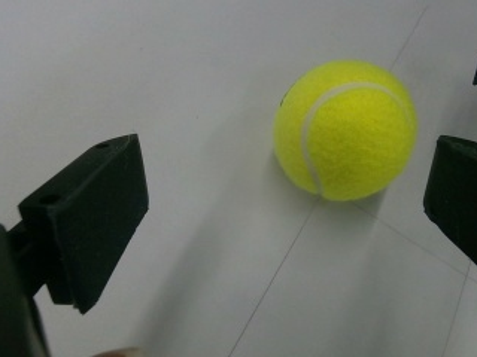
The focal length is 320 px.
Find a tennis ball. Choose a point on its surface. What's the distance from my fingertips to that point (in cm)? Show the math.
Where the fingertips would meet: pixel (279, 164), depth ≈ 10.8 cm
Tennis ball: pixel (345, 121), depth ≈ 12.7 cm
Forward = object depth - fingertip depth = 12.7 - 10.8 = 1.9 cm
Right of the fingertips ≈ 2.7 cm
Down from the fingertips ≈ -1.8 cm
Total distance = √(forward² + right² + down²) = √(1.9² + 2.7² + (-1.8)²) = 3.8 cm
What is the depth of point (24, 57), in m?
0.179
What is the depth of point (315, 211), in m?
0.176
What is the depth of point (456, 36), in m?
0.255
